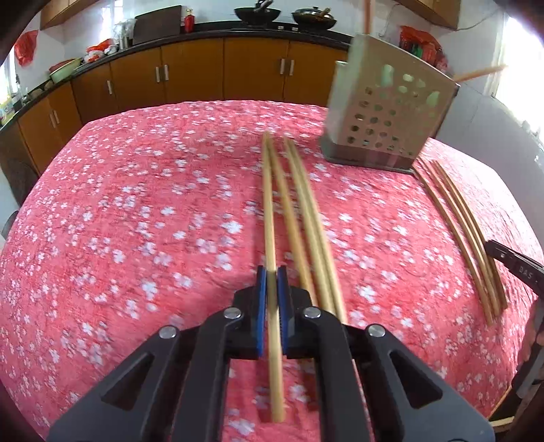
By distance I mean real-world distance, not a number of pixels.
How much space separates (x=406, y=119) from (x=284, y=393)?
0.852 ft

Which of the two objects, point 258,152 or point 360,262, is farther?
point 258,152

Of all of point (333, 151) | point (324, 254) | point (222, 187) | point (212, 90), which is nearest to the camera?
point (324, 254)

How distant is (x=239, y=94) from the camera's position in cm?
113.5

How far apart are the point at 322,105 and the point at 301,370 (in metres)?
1.493

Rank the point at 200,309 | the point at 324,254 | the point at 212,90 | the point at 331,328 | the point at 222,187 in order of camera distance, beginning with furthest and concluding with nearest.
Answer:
the point at 212,90
the point at 222,187
the point at 324,254
the point at 200,309
the point at 331,328

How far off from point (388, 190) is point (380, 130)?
66 millimetres

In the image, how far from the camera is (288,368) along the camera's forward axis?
0.315ft

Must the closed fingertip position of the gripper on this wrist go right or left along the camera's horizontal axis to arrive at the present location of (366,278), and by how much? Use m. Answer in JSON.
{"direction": "right", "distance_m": 0.069}

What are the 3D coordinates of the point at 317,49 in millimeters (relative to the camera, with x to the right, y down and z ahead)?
(278, -1043, 921)

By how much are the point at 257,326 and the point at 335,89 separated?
8.84 inches

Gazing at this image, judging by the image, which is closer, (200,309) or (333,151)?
(200,309)

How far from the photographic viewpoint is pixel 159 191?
166 mm

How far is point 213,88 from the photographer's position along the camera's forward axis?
42.01 inches

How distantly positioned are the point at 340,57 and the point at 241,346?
4.835ft

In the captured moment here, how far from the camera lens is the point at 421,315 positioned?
117 mm

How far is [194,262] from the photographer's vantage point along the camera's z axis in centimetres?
13.1

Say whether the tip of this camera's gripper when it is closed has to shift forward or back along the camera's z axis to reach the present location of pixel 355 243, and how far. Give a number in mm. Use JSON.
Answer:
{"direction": "forward", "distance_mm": 23}

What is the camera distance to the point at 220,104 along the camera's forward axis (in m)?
0.291

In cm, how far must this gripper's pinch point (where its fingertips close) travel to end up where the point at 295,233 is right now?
3.7

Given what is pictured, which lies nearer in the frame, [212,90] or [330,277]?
[330,277]

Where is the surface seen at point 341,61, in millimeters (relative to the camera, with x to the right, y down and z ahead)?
(449, -1025, 982)

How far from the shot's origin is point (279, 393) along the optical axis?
0.084 m

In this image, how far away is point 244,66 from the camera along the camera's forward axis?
3.222ft

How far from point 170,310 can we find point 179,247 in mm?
46

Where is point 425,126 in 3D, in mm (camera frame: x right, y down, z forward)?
(177, -110, 173)

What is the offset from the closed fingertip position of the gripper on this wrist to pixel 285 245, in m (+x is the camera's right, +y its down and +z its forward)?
(0.010, -0.018, 0.017)
